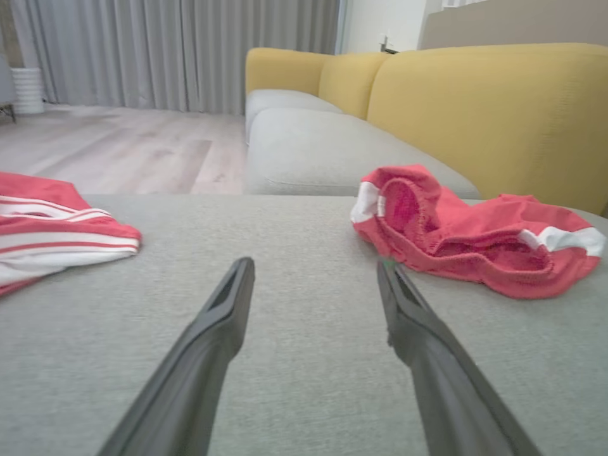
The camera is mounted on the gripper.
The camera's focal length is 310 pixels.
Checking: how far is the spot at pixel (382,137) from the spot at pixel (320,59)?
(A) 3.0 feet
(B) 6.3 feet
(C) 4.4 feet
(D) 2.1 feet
(B) 6.3 feet
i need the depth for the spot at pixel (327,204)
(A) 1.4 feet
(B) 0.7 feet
(A) 1.4 feet
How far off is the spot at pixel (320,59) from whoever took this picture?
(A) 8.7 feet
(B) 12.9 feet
(A) 8.7 feet
